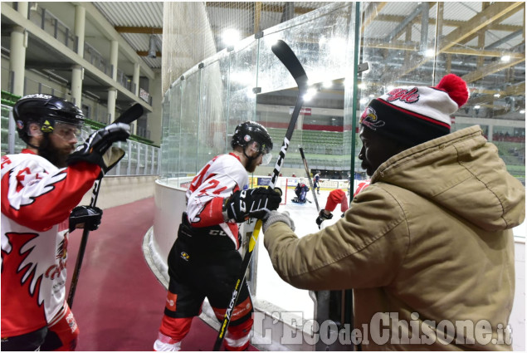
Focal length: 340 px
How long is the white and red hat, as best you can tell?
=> 306 mm.
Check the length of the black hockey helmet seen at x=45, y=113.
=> 273 mm.
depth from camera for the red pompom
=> 978 mm.
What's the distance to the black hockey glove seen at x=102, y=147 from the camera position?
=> 1165 mm.
